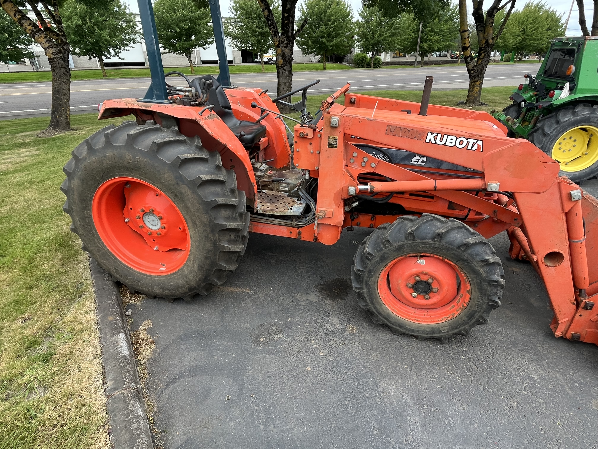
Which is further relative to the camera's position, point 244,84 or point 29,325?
point 244,84

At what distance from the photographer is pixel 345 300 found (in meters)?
2.83

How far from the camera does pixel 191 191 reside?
2.29 meters

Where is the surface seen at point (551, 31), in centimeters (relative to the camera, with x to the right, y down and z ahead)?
(2816, -2151, 3981)

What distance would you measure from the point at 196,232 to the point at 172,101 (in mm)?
1067

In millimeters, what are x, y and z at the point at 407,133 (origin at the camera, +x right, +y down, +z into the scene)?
(687, -578, 2266)

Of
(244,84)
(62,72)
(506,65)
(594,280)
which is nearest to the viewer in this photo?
(594,280)

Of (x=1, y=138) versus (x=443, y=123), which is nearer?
(x=443, y=123)

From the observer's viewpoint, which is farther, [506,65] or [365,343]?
[506,65]

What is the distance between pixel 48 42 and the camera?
23.6 ft

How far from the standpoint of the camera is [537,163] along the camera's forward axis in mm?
2066

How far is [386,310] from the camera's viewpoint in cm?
239

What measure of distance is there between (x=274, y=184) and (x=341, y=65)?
37.4 m

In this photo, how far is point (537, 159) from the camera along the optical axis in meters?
2.06

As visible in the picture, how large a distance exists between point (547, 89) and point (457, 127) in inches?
189

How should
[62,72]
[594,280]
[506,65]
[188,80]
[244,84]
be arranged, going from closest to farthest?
[594,280] → [188,80] → [62,72] → [244,84] → [506,65]

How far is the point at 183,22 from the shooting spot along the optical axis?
24609 mm

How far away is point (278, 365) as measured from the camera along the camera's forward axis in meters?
2.24

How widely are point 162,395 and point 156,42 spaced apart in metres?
2.25

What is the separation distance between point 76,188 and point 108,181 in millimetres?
272

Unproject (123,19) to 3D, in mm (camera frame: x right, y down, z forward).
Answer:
(-12317, -14380, 25031)

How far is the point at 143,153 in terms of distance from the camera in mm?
2287

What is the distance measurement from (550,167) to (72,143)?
7.99 meters
